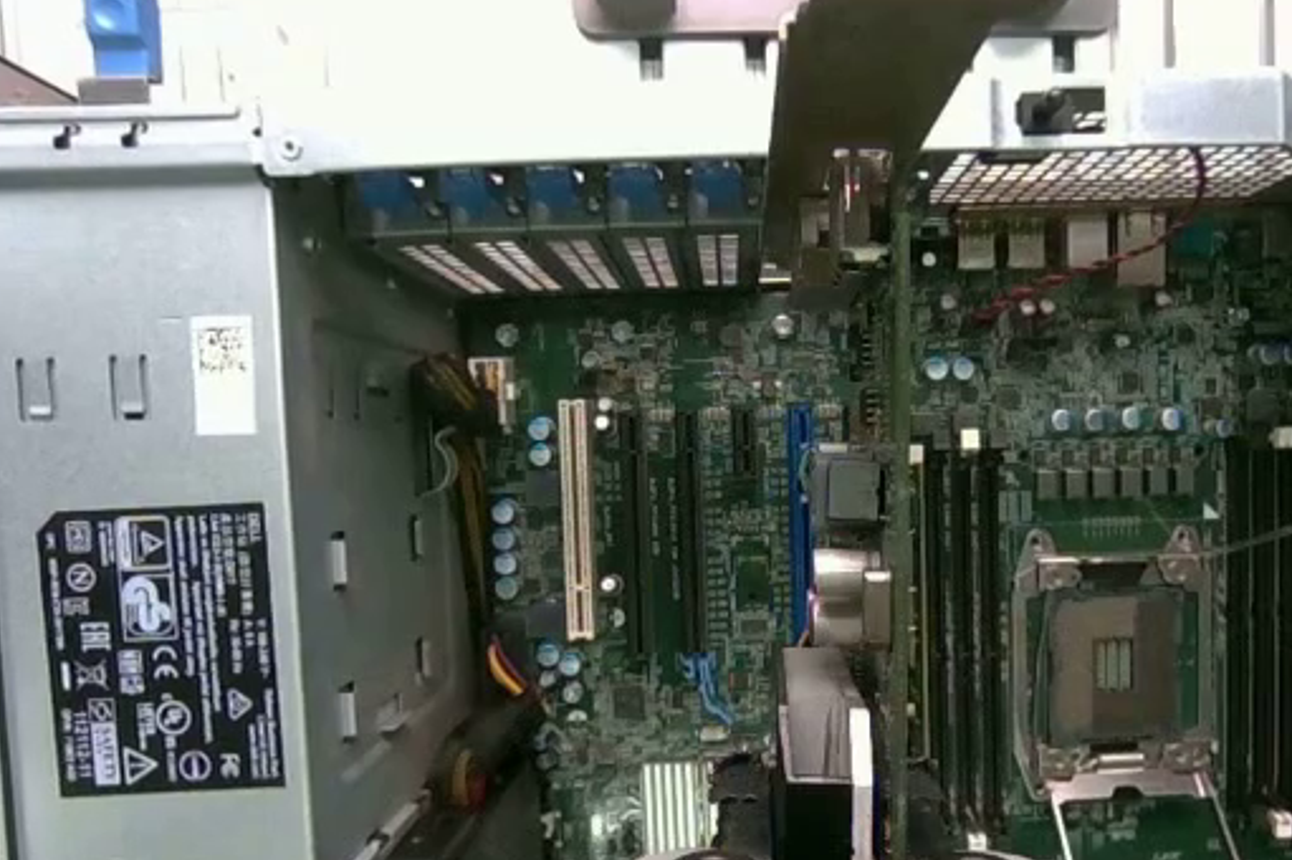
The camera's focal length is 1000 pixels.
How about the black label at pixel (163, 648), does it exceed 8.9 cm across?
No.
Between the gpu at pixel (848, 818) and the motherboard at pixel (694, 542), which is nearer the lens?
The gpu.
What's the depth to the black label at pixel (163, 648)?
22.0 cm.
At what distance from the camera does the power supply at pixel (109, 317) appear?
21.6 cm.
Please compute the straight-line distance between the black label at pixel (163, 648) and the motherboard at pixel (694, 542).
18.3 cm.
